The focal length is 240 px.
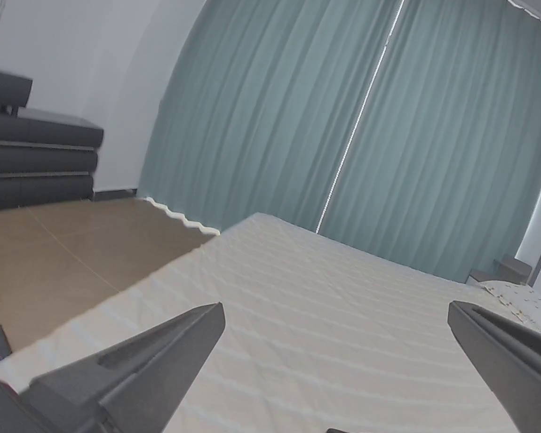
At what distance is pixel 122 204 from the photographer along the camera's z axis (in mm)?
2001

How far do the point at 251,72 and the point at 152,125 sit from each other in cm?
98.7

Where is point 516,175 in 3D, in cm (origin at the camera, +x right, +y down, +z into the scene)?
(191.3, -27.8, 127.7)

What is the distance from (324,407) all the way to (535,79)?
259.5cm

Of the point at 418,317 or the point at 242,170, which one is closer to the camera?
the point at 418,317

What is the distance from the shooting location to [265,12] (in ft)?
5.315

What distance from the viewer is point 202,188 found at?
2.026m

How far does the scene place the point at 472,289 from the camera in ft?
3.933

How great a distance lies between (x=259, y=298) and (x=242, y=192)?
52.26 inches

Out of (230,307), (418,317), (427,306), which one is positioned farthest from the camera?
(427,306)

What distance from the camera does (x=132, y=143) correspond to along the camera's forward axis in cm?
193.8

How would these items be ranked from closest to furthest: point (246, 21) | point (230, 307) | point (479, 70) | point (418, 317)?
point (230, 307) → point (418, 317) → point (479, 70) → point (246, 21)

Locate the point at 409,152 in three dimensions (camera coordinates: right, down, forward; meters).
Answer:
(0.990, -0.457, 1.520)

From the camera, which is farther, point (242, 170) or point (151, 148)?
point (151, 148)

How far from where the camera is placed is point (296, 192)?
1.811m

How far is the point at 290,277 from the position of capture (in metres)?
0.856

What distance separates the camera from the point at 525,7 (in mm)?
875

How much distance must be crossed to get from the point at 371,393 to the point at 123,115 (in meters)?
2.182

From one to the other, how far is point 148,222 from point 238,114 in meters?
1.081

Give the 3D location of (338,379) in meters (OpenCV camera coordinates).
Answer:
(0.123, 0.349, 0.456)

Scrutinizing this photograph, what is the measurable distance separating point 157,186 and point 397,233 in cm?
204.6

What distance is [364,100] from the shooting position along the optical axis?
1540mm
